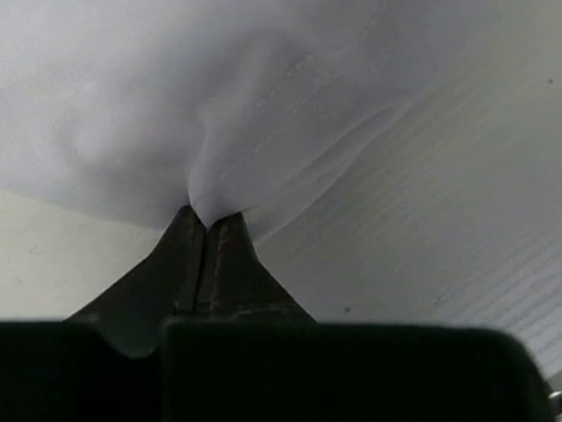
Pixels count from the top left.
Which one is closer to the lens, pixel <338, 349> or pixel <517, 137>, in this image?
Pixel <338, 349>.
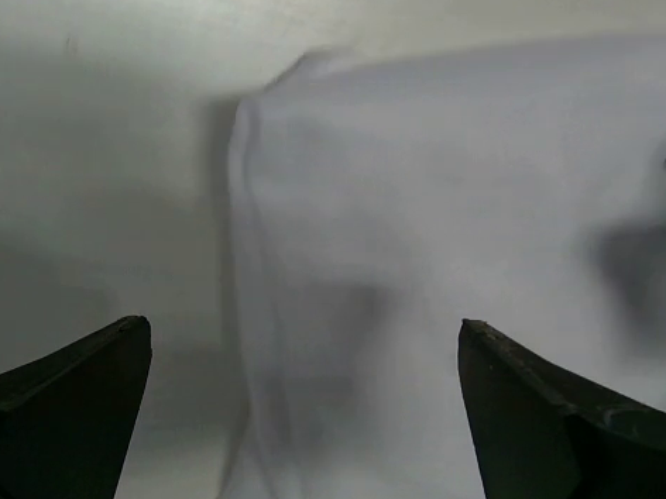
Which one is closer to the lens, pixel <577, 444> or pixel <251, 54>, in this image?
Pixel <577, 444>.
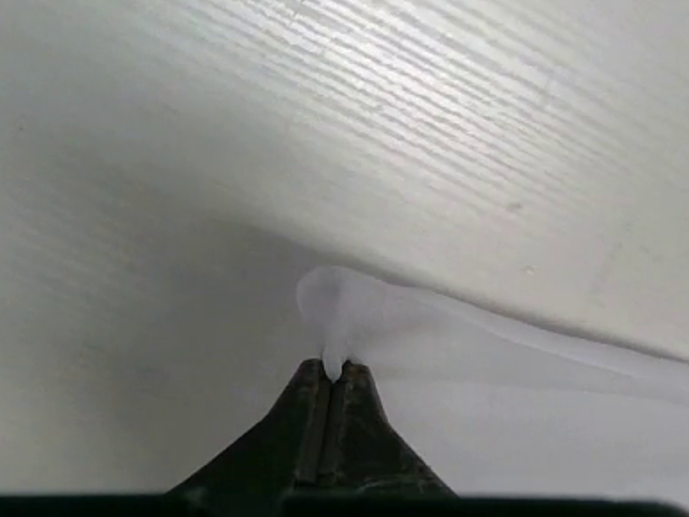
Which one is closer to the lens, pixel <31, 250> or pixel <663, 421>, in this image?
Pixel <31, 250>.
